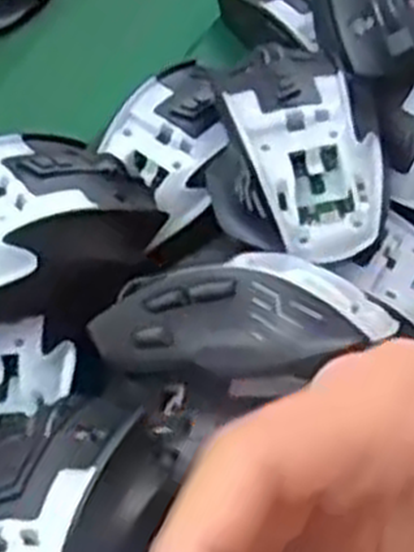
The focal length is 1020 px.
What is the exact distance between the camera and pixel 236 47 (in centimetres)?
54.4

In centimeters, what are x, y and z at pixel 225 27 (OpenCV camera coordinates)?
(1.0, -13.5, 54.8)

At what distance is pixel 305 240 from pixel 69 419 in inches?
4.59

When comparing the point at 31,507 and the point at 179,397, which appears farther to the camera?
the point at 179,397

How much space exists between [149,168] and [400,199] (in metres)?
0.112

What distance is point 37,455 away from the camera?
340 millimetres

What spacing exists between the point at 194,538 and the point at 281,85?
26.0 cm

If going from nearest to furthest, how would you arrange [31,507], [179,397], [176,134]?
[31,507] < [179,397] < [176,134]

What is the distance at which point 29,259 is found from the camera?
37.5cm

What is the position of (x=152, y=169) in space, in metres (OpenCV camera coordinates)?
(-0.024, -0.048, 0.455)

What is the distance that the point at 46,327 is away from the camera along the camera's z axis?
392 mm

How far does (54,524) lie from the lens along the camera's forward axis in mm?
319

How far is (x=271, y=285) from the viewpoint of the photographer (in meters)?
0.363

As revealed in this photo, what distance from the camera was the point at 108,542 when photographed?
1.067 ft

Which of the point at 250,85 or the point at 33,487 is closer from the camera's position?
the point at 33,487

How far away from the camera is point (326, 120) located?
0.412m

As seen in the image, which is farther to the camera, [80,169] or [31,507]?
[80,169]

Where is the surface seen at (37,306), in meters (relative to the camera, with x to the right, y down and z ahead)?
(-0.063, 0.011, 0.387)

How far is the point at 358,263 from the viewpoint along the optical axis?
0.416 metres

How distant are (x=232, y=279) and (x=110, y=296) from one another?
0.063 metres

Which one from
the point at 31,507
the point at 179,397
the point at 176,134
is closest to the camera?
the point at 31,507

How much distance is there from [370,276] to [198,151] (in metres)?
0.097

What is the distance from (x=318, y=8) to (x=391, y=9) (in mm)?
47
